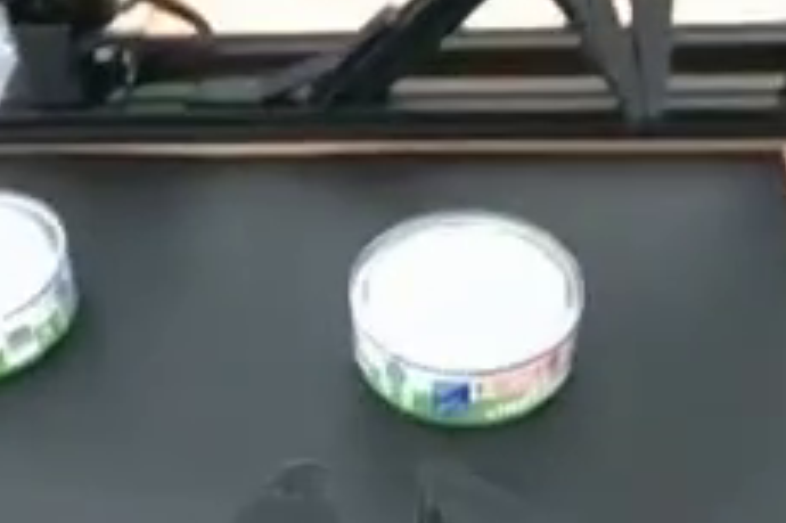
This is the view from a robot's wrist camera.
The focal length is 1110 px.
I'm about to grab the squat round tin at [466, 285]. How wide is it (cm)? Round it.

8 cm wide.

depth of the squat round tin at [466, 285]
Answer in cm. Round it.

The squat round tin at [466, 285] sits about 42 cm away.

